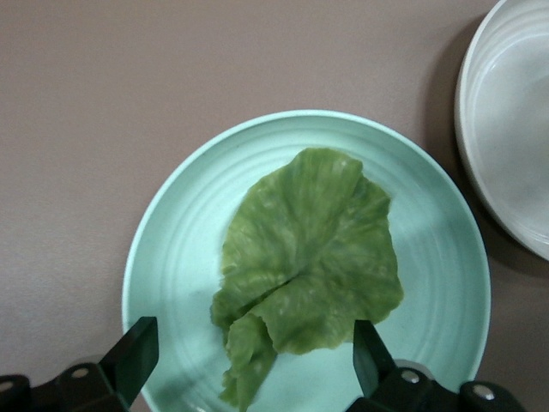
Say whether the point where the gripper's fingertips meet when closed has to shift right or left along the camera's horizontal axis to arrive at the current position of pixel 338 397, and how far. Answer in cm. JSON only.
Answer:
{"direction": "right", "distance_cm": 4.6}

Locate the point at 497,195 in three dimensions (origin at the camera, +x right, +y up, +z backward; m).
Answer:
(0.147, 0.010, -0.219)

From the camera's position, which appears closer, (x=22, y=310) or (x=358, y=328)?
(x=358, y=328)

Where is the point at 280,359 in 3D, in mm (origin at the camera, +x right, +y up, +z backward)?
(2, -85, -189)

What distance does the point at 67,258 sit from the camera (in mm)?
182

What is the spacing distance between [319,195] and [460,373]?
0.129 meters

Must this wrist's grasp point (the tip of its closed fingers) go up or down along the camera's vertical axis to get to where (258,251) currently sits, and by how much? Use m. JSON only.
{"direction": "up", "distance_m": 0.039}

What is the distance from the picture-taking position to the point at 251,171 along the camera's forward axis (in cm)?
19.2

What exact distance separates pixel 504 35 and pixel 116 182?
266 mm

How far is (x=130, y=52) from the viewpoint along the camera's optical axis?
0.637ft

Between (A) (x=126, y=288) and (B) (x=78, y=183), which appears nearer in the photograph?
(A) (x=126, y=288)

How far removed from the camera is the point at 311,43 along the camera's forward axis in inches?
8.30

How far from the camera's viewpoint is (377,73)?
216 mm

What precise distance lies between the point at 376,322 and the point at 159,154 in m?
0.162

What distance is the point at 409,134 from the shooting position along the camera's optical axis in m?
0.217

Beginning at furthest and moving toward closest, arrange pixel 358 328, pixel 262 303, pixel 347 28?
pixel 347 28
pixel 262 303
pixel 358 328

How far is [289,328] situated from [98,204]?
12.6 centimetres

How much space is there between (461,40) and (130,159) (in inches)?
9.09

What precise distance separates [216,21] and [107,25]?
0.208 feet

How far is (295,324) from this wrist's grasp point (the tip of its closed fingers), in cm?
2.3

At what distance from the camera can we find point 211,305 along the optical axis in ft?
0.611

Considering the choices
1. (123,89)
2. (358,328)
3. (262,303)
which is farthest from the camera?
(123,89)

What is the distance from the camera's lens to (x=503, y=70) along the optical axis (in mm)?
225

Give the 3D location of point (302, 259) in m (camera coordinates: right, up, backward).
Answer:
(0.014, -0.028, -0.190)

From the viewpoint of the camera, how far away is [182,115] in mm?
196

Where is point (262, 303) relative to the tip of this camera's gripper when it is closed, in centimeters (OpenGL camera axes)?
(0.3, 1.4, -0.7)
